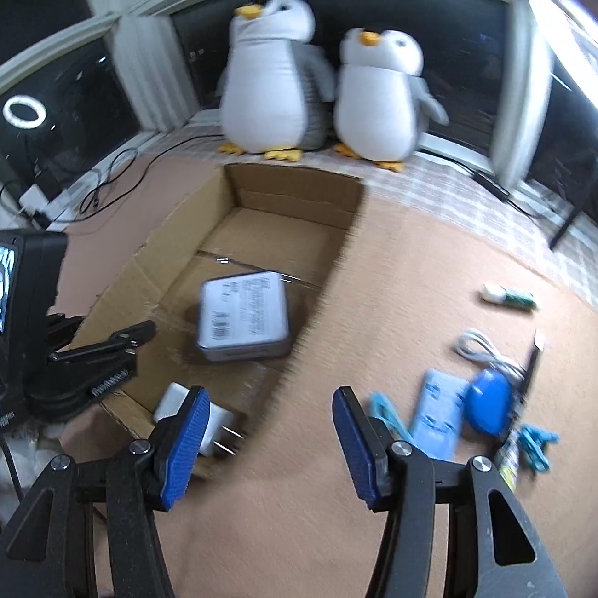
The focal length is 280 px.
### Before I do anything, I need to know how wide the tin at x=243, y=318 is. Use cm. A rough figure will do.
Looks like 7 cm.

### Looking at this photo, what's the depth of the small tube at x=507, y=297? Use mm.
Roughly 197 mm.

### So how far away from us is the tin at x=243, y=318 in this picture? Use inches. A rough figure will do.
Depth: 8 in.

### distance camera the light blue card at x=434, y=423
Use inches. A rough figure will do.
The light blue card at x=434, y=423 sits about 7 in away.

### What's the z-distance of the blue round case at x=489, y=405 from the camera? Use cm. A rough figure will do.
It's roughly 16 cm from the lens.

